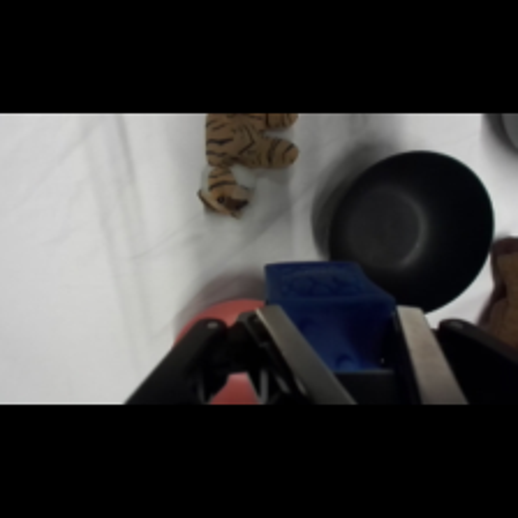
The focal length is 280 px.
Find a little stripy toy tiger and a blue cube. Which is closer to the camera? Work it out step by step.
Little stripy toy tiger: at (246, 156), depth ~ 29.8 cm
Blue cube: at (329, 311), depth ~ 11.9 cm
Depths: 11.9 < 29.8
Closer: blue cube
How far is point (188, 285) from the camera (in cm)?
35.6
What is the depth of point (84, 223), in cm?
33.4
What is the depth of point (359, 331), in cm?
12.0
